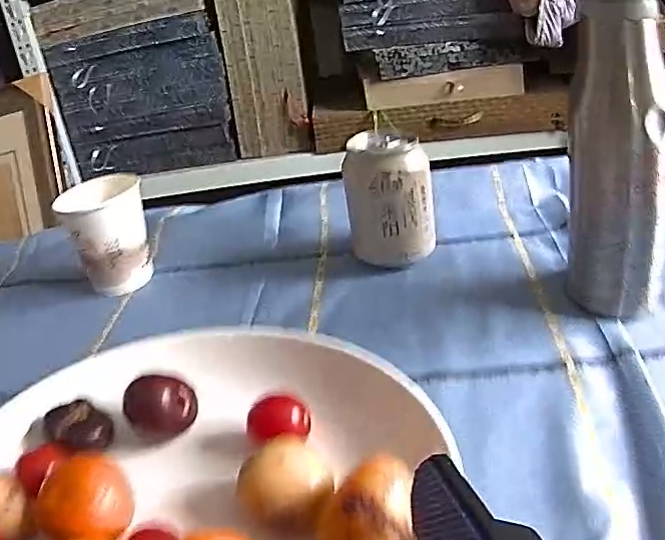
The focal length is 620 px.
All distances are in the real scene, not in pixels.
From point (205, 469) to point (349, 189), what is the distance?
0.234m

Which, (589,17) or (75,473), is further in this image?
(589,17)

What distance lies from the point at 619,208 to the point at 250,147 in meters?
1.096

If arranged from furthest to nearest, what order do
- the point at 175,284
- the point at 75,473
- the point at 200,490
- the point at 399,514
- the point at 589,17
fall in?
the point at 175,284, the point at 589,17, the point at 200,490, the point at 75,473, the point at 399,514

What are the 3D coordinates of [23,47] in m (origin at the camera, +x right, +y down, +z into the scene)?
(-0.671, -0.517, 1.204)

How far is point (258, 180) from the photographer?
1369mm

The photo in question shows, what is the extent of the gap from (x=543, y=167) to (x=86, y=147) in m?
1.113

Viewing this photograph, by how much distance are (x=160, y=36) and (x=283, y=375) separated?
110.5cm

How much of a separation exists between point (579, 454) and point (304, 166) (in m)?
1.126

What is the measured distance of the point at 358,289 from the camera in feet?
1.465

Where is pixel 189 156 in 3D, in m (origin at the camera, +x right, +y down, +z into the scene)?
(-0.317, -0.258, 1.357)

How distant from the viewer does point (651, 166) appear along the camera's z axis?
330mm

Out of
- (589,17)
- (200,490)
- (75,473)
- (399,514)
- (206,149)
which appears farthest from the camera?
(206,149)

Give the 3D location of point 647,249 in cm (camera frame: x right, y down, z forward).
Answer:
(20.1, -1.4, 35.4)

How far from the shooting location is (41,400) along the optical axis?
1.039 ft

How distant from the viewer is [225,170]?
136.1 cm

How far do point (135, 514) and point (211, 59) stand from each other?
1152 millimetres

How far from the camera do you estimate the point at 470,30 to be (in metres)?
1.208

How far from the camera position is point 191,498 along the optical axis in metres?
0.281

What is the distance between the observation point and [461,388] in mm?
340

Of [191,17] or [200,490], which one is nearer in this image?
[200,490]

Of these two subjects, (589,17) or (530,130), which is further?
(530,130)

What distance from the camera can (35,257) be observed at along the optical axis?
0.561 meters
